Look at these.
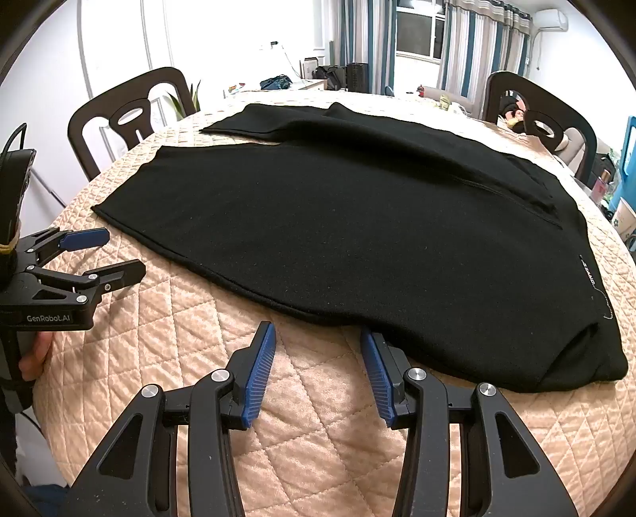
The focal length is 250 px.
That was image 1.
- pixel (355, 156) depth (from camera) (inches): 9.1
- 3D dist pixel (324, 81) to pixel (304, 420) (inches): 126.5
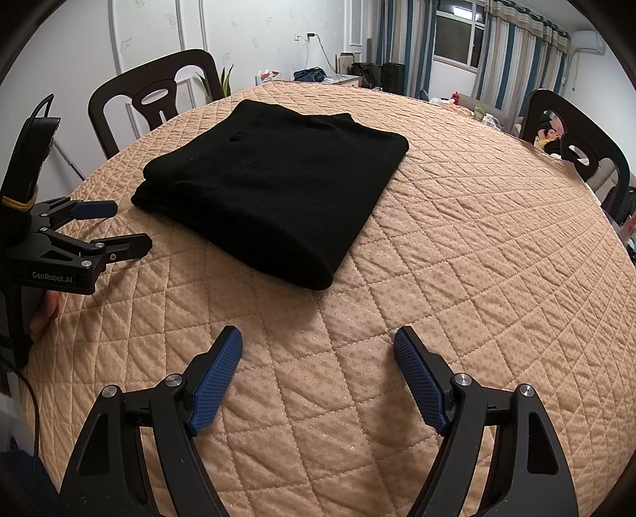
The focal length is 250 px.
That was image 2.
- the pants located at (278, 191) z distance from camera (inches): 5.6
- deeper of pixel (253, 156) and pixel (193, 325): pixel (253, 156)
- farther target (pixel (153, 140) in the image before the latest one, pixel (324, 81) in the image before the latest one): pixel (324, 81) in the image before the latest one
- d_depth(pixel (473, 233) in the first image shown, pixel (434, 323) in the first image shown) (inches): 1.6
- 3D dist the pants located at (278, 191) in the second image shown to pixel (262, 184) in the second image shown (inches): 0.6
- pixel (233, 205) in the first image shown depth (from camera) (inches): 7.5
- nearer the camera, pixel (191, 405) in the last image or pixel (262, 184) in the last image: pixel (191, 405) in the last image
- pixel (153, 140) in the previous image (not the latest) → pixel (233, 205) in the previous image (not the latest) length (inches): 14.9
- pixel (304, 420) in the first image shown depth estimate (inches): 3.8
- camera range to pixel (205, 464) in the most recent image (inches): 3.0
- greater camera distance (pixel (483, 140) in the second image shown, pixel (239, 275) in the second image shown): pixel (483, 140) in the second image shown
